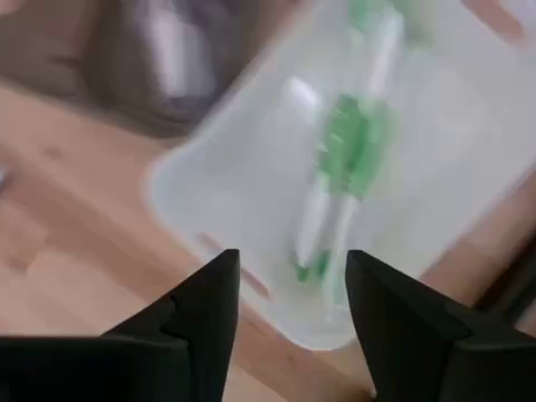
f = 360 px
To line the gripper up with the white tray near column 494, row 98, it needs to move 0.146 m to the right.
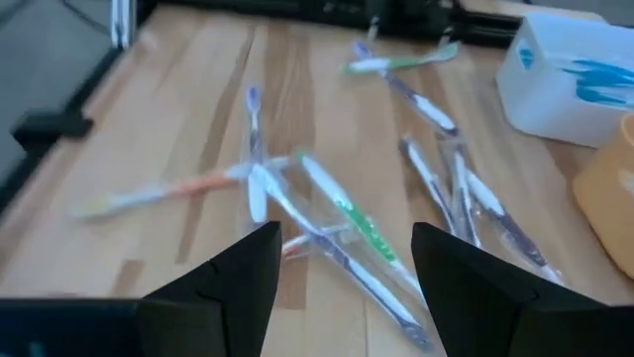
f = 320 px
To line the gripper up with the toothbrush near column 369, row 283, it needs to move 0.026 m to the right.
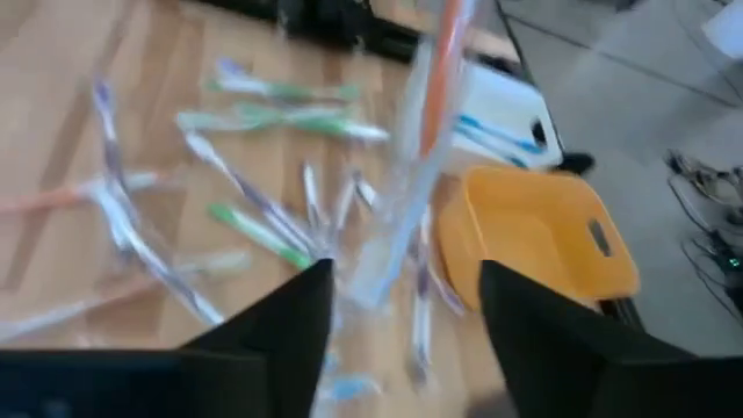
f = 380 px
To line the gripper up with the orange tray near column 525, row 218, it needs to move 0.191 m to the right.
